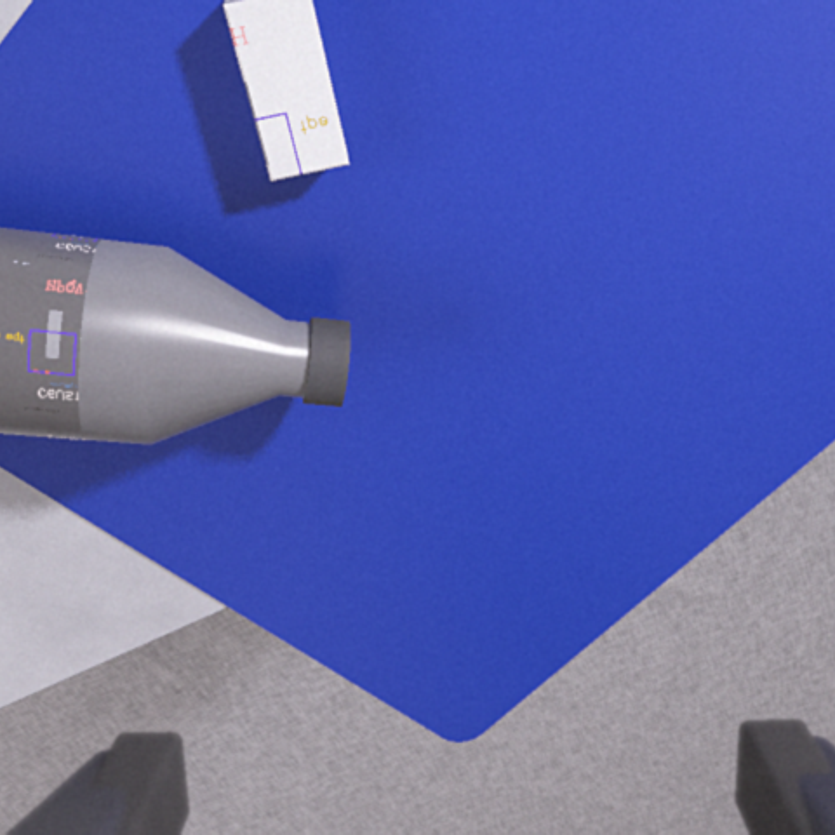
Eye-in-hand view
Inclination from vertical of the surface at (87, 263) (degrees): 19°
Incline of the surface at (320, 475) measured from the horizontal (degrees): 0°
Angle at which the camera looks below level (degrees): 60°
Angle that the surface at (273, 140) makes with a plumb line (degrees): 89°
